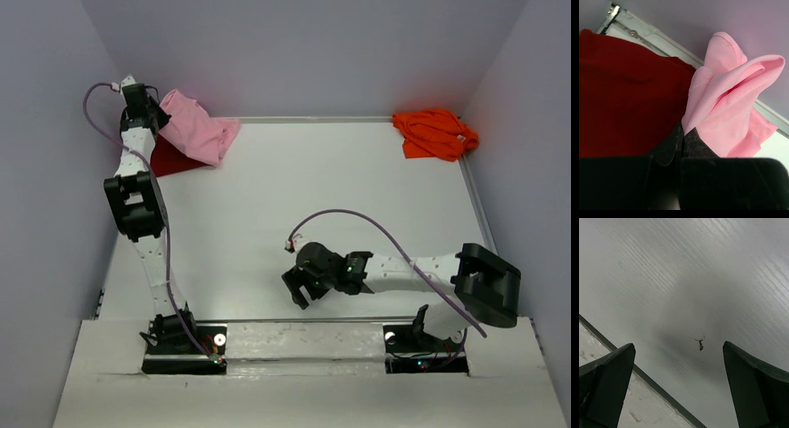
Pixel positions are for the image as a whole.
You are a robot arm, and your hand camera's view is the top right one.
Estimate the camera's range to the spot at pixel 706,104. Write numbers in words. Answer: fourteen centimetres
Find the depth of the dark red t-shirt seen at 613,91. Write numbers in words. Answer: twenty-two centimetres
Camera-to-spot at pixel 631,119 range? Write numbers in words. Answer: twenty-four centimetres
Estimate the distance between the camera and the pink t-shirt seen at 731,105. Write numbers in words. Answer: sixteen centimetres
